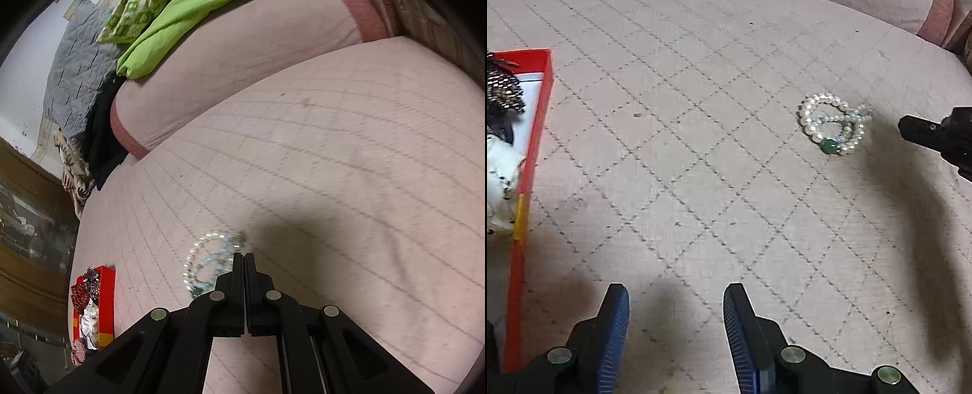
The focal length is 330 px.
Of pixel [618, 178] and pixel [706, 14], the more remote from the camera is pixel [706, 14].
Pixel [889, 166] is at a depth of 27.5 centimeters.
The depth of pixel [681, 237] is 18.3 centimeters.
